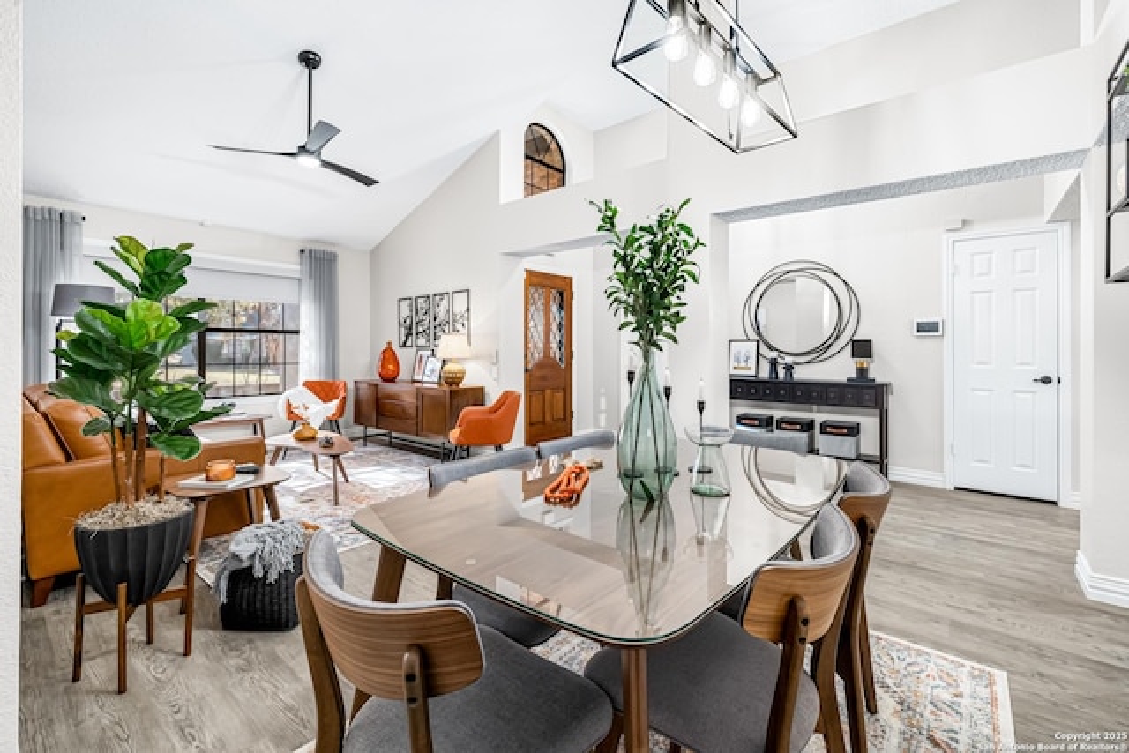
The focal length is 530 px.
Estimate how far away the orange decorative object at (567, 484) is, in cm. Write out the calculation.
Edges: (585, 464), (550, 504)
True span ≈ 16.1 cm
Apparent span = √((585 - 550)² + (504 - 464)²) = 53 px
Distance from the camera = focal length × true span / apparent span = 530 × 16.1 / 53 = 161.0 cm
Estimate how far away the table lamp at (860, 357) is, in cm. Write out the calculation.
Edges: (861, 338), (861, 382)
True span ≈ 37.5 cm
Apparent span = 382 - 338 = 44 px
Distance from the camera = focal length × true span / apparent span = 530 × 37.5 / 44 = 451.7 cm
